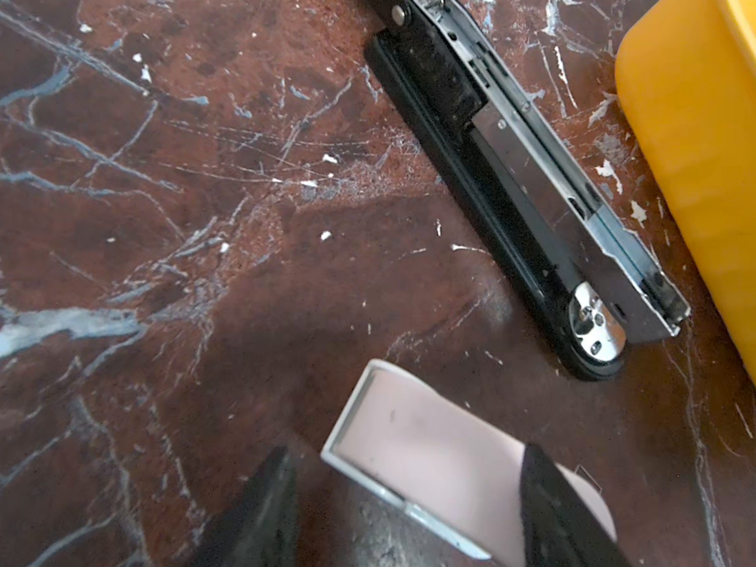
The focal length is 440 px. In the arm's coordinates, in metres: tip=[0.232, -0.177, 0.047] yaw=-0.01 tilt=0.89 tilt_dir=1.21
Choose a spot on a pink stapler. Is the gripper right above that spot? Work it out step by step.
Pink stapler: pixel (426, 441)
Where the gripper would land: (382, 466)
Error right in the picture ≈ 0.011 m
Error up in the picture ≈ 0.005 m
Picture right, in the arm's axes = (cos(yaw), sin(yaw)) = (cos(-0.01), sin(-0.01)) = (1.000, -0.010)
Picture up, in the arm's axes = (-sin(yaw), cos(yaw)) = (0.010, 1.000)
Move = error right × picture right + error up × picture up = 0.011 × (1.000, -0.010) + 0.005 × (0.010, 1.000) = (0.011, 0.005) m
New position = tip + move = (0.232, -0.177) + (0.011, 0.005) = (0.243, -0.172) m
Distance to move = √(0.011² + 0.005²) = 0.012 m
Lined up (within 0.02 m)? 0.012 < 0.02, so yes
